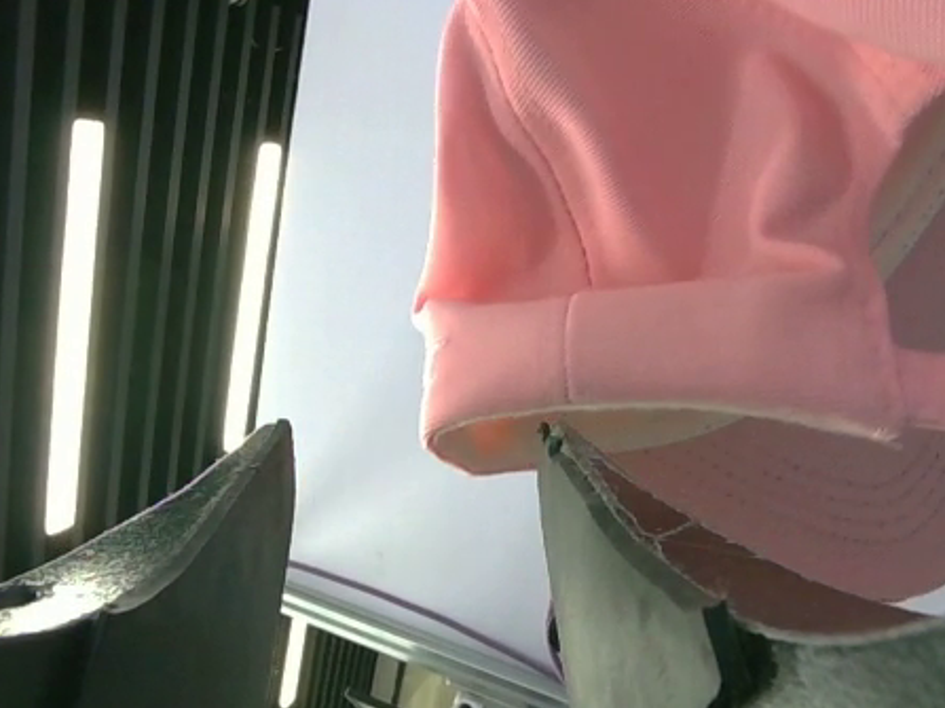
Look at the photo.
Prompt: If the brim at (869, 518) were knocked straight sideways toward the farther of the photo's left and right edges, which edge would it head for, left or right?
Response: left

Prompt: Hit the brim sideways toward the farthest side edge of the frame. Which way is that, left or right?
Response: left

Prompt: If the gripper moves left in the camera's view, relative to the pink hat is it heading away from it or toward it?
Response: away from it

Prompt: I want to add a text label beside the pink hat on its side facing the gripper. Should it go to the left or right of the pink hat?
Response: left

